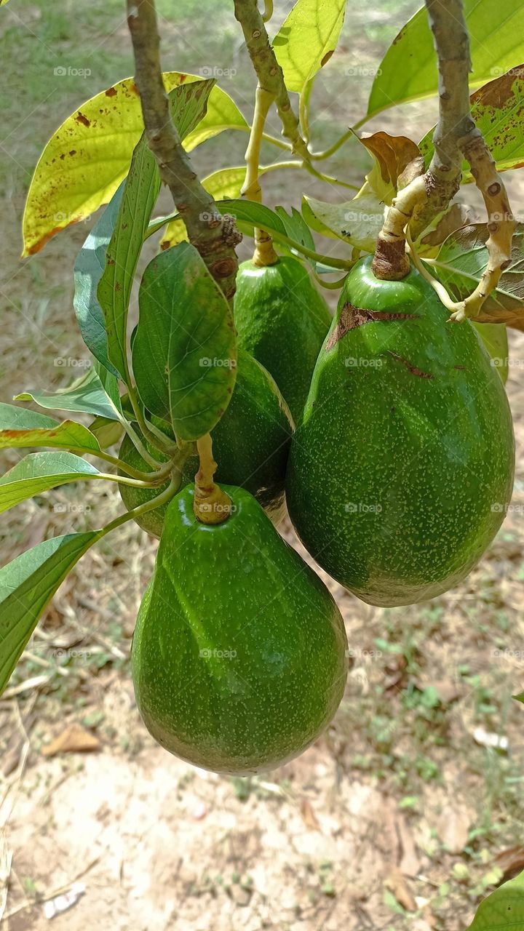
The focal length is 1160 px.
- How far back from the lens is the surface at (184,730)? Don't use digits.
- twenty-one inches
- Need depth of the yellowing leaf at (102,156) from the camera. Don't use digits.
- twenty-four inches
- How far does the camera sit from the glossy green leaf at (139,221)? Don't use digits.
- nineteen inches
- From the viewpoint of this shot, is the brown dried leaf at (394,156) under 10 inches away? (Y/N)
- N
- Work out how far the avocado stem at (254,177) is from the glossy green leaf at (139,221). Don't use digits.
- five inches
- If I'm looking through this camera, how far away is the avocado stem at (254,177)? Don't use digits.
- twenty-three inches
